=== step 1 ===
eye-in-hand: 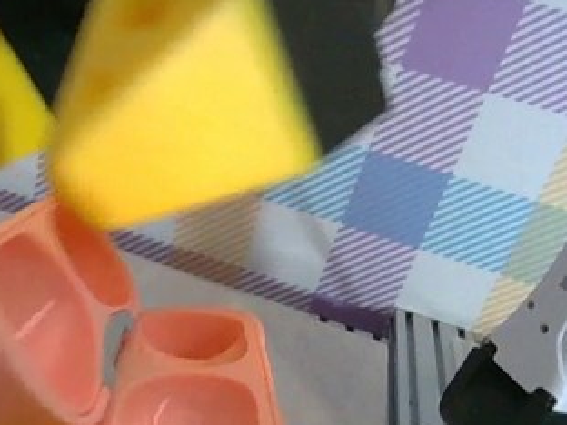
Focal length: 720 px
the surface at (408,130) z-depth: 0.75 m
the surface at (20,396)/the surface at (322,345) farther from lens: the surface at (322,345)
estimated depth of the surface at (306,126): 0.11 m
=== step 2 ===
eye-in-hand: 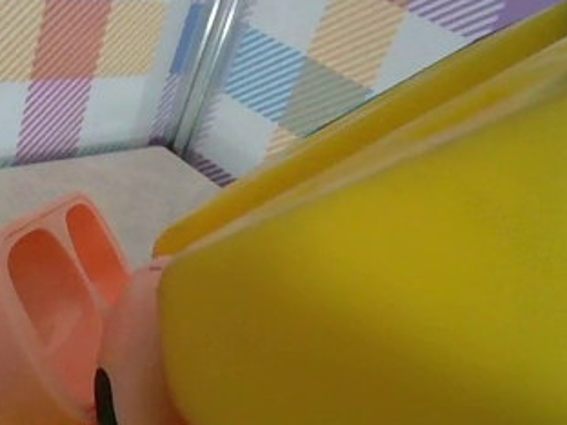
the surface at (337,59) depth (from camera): 0.82 m
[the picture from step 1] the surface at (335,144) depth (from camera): 0.12 m
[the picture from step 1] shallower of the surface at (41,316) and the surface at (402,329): the surface at (41,316)
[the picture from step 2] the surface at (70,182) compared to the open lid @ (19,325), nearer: the open lid @ (19,325)
